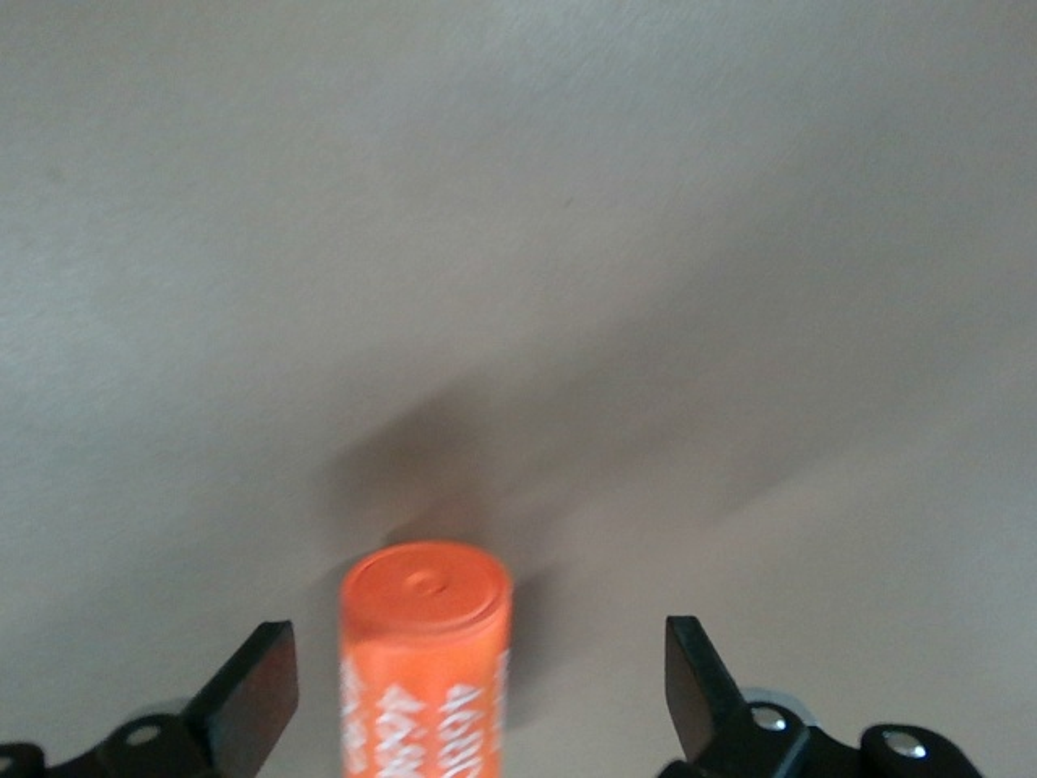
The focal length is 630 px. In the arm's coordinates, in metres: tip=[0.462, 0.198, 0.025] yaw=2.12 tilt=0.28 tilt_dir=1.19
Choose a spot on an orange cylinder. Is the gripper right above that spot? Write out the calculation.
Orange cylinder: at (425, 657)
Going straight down, the gripper lands at: (484, 633)
Error right in the image ≈ -0.015 m
Error up in the image ≈ 0.000 m
Image right, in the arm's axes = (cos(yaw), sin(yaw)) = (cos(2.12), sin(2.12)) = (-0.522, 0.853)
Image up, in the arm's axes = (-sin(yaw), cos(yaw)) = (-0.853, -0.522)
Move = error right × image right + error up × image up = -0.015 × (-0.522, 0.853) + 0.000 × (-0.853, -0.522) = (0.008, -0.013) m
Target = tip + move = (0.462, 0.198) + (0.008, -0.013) = (0.470, 0.185) m
Length of the move = √(0.008² + (-0.013)²) = 0.015 m
Lined up (within 0.02 m)? 0.015 < 0.02, so yes
